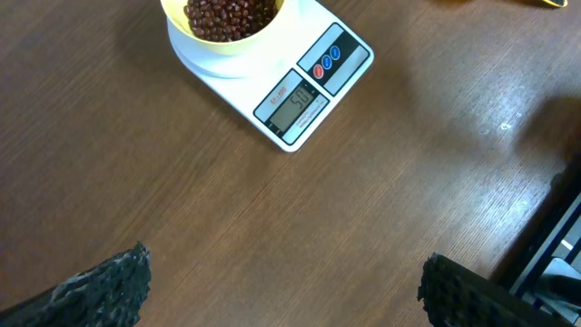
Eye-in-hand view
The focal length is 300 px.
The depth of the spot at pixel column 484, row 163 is 33.2 cm.
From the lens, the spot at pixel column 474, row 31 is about 35.4 cm away.
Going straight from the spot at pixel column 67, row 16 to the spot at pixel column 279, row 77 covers 27.2 cm.
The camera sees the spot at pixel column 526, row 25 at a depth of 35.5 cm.
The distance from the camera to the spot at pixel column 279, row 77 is 31.9 cm.
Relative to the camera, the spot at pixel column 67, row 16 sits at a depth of 35.1 cm.
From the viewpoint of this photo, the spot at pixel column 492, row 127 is 33.8 cm away.
